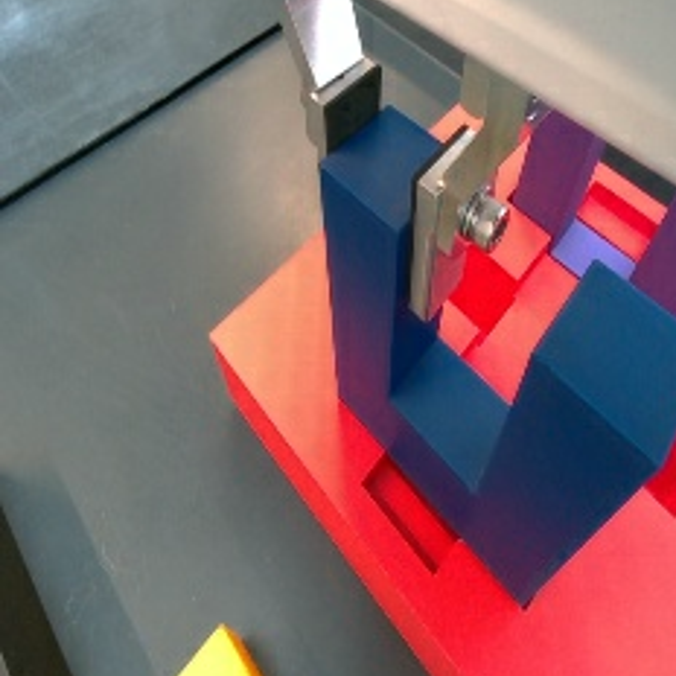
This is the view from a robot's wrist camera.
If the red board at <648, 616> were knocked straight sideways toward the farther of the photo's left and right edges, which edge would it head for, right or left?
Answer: left
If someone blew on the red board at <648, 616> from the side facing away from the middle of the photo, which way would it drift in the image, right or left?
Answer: left
